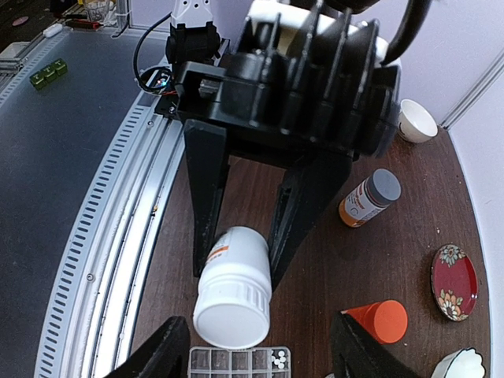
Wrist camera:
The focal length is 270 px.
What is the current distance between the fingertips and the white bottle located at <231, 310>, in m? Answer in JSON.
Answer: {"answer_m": 0.016}
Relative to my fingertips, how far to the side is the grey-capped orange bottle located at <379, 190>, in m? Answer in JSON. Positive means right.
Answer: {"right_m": 0.165}
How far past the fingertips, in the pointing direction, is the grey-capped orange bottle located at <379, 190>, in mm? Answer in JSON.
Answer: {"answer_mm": 245}
